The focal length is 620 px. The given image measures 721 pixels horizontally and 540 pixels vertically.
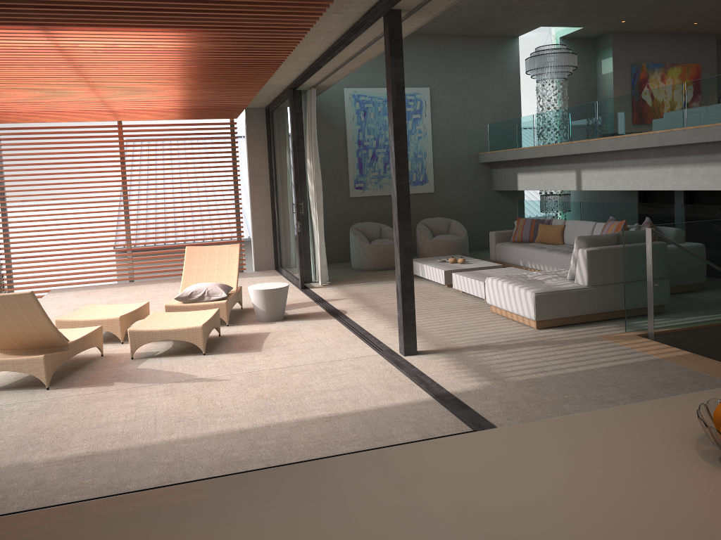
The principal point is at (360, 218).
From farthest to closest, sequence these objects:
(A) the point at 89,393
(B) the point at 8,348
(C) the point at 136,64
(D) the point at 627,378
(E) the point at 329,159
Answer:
(E) the point at 329,159
(C) the point at 136,64
(B) the point at 8,348
(A) the point at 89,393
(D) the point at 627,378

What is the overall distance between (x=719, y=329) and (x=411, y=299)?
10.1 feet

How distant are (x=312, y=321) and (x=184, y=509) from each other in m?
5.79

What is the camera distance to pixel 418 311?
7.16m

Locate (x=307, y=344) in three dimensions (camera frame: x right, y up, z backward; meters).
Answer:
(-0.51, -1.23, -6.00)

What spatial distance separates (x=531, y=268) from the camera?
30.3 ft

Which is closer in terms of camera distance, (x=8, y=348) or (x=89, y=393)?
(x=89, y=393)

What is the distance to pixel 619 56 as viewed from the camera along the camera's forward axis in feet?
41.9

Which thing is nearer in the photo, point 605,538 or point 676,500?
point 605,538

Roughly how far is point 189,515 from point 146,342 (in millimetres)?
4886

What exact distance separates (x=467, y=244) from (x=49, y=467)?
8304mm

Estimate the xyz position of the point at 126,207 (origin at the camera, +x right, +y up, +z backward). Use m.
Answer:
(-4.05, 0.19, -10.78)

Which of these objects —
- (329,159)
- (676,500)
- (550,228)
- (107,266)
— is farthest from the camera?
(329,159)

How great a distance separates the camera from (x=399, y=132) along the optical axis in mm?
5264

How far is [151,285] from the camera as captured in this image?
33.7 ft

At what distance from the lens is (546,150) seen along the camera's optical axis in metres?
10.2

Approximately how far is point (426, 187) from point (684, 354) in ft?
24.6

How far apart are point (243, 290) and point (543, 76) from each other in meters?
7.53

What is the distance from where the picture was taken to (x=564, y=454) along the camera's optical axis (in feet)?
4.53

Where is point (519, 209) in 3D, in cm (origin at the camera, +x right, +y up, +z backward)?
(325, 16, -1268)

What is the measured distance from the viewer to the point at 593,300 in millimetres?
6132

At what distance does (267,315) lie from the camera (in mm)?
7055

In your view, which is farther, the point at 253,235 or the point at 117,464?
the point at 253,235
